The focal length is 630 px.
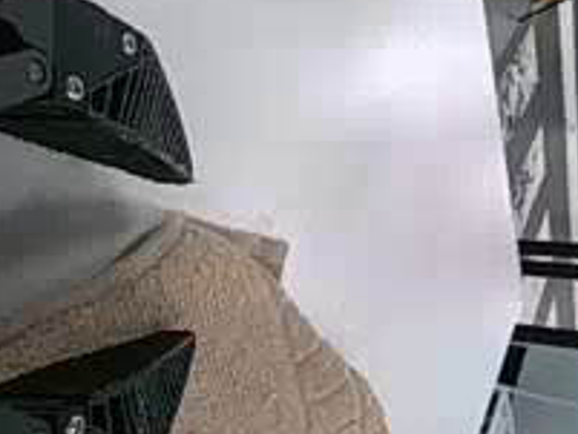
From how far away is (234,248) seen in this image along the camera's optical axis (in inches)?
10.47

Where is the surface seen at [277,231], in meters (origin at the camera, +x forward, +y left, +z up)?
(0.304, 0.004, -0.007)

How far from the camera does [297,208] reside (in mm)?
315

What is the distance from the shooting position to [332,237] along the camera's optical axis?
0.342m

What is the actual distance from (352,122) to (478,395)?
0.329 metres

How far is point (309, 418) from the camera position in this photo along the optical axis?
0.310 m

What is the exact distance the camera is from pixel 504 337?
24.10 inches

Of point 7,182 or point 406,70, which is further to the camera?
point 406,70

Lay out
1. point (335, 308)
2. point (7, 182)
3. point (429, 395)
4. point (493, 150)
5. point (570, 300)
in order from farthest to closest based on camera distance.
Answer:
point (570, 300) > point (493, 150) > point (429, 395) > point (335, 308) > point (7, 182)

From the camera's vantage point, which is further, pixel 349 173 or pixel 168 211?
pixel 349 173

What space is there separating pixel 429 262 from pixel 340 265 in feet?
0.414

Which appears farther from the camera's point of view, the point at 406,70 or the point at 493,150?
the point at 493,150

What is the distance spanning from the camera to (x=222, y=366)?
0.876ft

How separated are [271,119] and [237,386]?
0.396 feet

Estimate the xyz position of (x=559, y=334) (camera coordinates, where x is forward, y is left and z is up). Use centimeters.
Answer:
(188.0, -86.9, -38.1)

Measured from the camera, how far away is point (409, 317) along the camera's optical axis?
0.427m

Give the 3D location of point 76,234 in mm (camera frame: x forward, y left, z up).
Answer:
(226, 69, -6)

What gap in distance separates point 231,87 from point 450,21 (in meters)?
0.251

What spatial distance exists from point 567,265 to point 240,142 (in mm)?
2079

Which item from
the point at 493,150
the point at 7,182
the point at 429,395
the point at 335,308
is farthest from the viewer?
the point at 493,150

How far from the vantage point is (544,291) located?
449.0 cm

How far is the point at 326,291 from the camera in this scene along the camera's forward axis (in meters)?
0.339

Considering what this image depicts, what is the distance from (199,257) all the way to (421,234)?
0.222 meters
